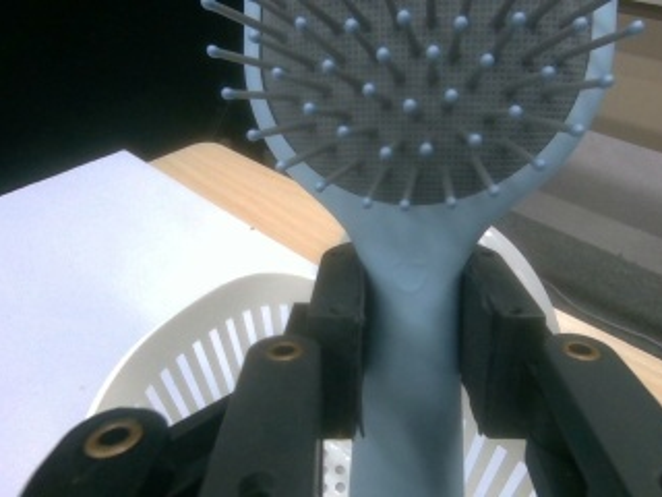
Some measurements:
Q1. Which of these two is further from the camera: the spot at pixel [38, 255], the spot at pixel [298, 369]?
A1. That would be the spot at pixel [38, 255].

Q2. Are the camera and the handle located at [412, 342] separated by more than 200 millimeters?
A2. No.

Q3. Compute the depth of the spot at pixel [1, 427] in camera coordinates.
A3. Approximately 254 millimeters.

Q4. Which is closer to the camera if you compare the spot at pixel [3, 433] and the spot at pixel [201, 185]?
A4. That's the spot at pixel [3, 433].

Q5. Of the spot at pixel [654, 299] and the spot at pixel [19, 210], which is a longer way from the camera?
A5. The spot at pixel [654, 299] is further.

